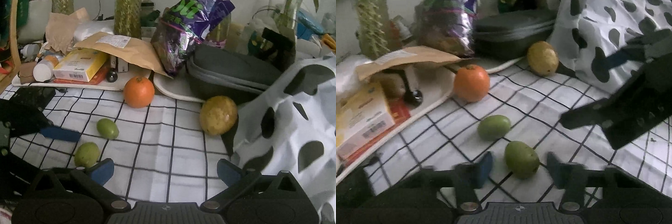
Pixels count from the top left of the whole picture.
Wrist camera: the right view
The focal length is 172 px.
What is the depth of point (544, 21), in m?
0.30
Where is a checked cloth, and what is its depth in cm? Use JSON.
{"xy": [567, 91], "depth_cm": 25.7}
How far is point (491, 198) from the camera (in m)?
0.14
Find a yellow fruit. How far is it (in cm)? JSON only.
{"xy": [543, 58], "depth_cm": 26.6}
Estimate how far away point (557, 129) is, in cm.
20.2
